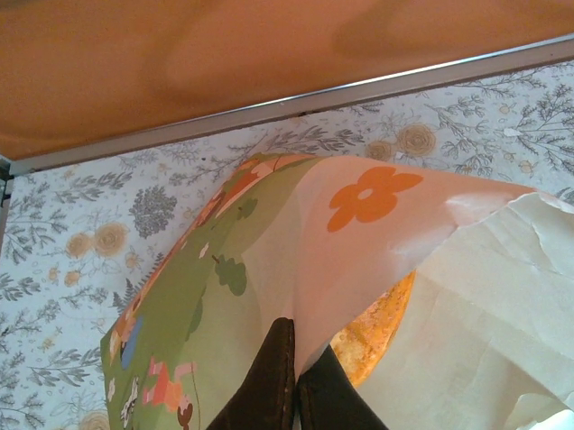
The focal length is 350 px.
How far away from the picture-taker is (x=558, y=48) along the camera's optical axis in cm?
38.4

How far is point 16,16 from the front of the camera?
312 mm

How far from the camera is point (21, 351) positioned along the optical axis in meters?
0.375

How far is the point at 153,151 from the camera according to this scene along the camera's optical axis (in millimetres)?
432

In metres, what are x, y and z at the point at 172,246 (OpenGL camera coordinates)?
(-0.124, -0.034, -0.383)

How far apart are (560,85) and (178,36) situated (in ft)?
1.299

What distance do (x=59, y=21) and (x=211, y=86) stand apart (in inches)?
6.10

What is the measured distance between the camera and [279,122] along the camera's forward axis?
41.2 cm

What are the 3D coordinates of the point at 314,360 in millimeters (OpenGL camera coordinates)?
(5, -28, -68)

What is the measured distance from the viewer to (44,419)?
346 mm

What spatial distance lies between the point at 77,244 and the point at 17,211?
0.358 ft

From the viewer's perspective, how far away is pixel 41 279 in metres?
0.400

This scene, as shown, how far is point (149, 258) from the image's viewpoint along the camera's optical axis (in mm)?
384

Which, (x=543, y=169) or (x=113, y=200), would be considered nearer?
(x=543, y=169)

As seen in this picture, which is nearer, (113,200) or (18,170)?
(113,200)

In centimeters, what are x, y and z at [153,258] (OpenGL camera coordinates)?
(-14.5, -4.7, -38.3)

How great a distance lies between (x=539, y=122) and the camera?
1.155 ft

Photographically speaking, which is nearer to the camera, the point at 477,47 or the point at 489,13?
the point at 489,13

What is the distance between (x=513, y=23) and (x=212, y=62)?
12.94 inches

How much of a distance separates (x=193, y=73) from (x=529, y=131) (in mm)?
360

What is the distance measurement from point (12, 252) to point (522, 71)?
2.035ft

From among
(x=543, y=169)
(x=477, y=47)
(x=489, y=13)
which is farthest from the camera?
(x=477, y=47)

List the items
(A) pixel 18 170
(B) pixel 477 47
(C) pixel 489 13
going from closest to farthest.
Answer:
(C) pixel 489 13, (B) pixel 477 47, (A) pixel 18 170
